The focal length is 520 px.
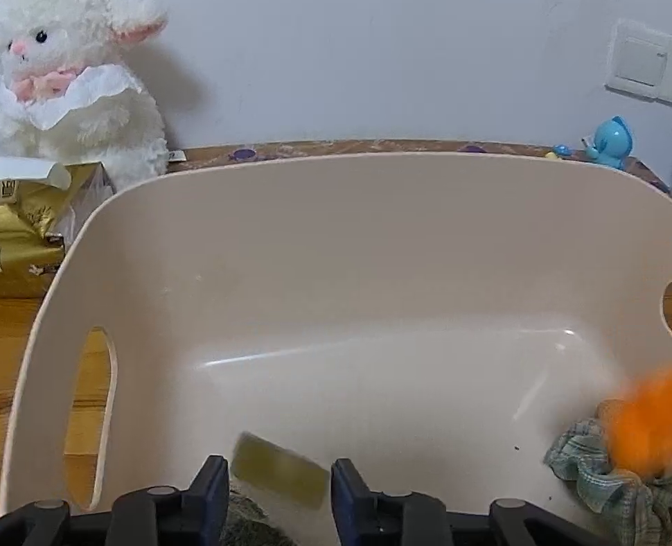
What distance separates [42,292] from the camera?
0.329 m

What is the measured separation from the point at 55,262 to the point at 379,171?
0.735 ft

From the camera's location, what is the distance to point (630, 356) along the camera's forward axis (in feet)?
0.896

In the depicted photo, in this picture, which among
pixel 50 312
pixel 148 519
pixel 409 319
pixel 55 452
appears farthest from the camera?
pixel 409 319

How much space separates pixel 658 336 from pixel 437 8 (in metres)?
0.379

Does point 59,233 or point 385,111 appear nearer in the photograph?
point 59,233

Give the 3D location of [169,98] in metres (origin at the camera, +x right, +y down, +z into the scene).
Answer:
(-0.164, -0.182, 0.490)

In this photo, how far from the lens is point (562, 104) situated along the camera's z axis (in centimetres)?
55.1

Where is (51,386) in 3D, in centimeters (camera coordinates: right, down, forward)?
(-9.1, 3.4, 14.5)

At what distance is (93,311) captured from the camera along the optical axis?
19.2cm

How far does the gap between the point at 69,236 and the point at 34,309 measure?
6.1 cm

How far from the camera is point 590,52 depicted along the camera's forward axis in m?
0.512

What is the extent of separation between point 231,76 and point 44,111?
0.198 m

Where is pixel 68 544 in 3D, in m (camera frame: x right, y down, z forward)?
(-0.050, 0.050, 0.077)

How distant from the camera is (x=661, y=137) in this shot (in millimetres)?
589

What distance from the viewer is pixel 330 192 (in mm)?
249

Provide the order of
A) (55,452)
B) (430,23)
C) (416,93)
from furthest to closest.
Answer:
1. (416,93)
2. (430,23)
3. (55,452)

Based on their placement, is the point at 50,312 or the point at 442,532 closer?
the point at 442,532

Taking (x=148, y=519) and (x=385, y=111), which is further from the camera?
(x=385, y=111)

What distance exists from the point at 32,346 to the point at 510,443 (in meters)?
0.226

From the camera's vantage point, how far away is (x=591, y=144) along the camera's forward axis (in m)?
0.530

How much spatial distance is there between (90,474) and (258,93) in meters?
0.400

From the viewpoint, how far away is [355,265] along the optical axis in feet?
0.902
